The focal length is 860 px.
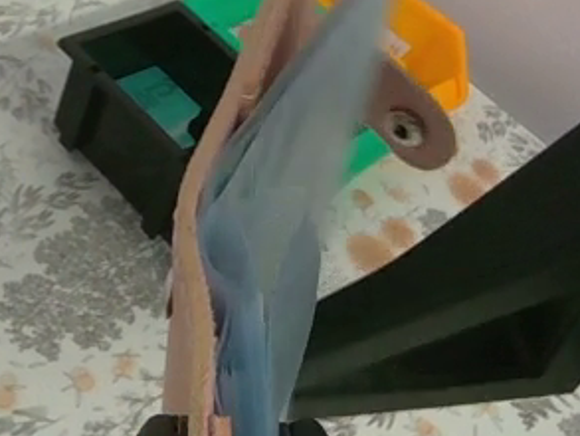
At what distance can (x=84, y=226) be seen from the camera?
0.567 m

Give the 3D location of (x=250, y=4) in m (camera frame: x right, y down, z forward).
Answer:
(-0.035, -0.181, 0.718)

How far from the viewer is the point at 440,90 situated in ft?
2.548

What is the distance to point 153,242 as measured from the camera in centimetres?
58.2

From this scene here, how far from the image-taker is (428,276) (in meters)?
0.126

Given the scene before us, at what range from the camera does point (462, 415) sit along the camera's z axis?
598 mm

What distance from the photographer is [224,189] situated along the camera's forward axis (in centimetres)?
9.6

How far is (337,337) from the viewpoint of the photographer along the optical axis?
5.10 inches

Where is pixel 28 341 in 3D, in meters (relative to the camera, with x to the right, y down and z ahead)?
(-0.154, 0.072, 0.498)

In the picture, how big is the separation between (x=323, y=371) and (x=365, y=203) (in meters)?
0.565

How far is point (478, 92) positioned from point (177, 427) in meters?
0.832

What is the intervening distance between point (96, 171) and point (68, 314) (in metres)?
0.123

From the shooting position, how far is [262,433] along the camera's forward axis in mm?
80

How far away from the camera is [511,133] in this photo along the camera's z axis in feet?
2.793

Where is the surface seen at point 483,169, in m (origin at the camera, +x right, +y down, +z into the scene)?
(0.174, -0.045, 0.793)
